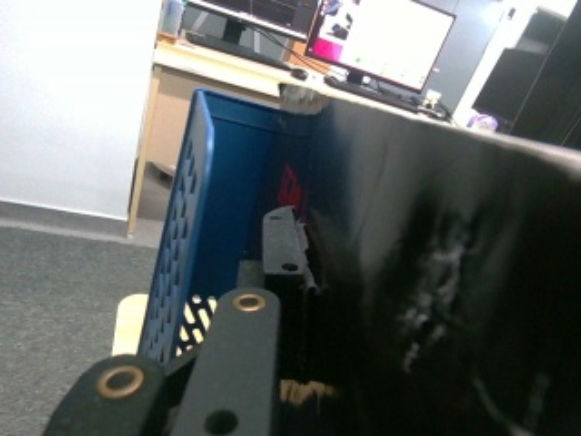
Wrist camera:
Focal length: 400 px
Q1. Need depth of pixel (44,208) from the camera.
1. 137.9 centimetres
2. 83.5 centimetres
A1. 1

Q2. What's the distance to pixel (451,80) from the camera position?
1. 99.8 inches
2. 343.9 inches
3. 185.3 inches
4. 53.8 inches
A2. 1

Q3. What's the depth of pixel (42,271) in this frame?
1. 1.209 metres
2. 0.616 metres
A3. 1

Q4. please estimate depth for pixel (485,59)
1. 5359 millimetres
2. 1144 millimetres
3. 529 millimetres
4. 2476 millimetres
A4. 4

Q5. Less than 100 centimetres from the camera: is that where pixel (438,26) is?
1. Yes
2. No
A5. 2

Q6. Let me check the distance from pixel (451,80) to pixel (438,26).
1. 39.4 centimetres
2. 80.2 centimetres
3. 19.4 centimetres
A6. 2

